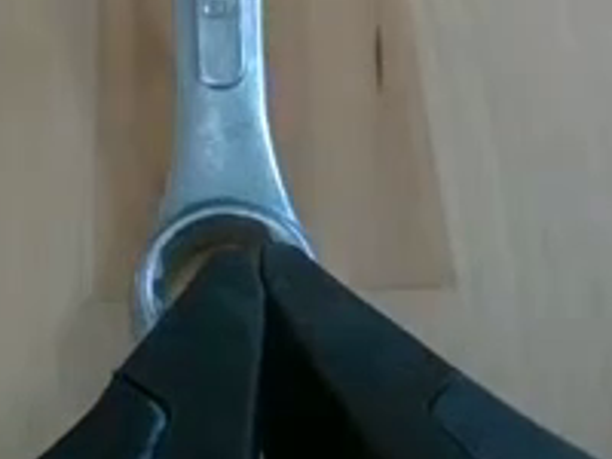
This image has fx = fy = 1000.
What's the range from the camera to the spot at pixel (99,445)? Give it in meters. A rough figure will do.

About 0.07 m.

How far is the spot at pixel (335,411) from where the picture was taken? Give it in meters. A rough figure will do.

About 0.07 m.

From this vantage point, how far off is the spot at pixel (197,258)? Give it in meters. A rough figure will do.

About 0.11 m.

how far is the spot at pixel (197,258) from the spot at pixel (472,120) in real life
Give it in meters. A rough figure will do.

About 0.03 m.

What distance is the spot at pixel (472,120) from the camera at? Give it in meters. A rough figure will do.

About 0.11 m.

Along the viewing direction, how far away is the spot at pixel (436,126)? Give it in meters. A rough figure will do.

About 0.11 m.

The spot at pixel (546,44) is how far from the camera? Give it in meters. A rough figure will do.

About 0.12 m.

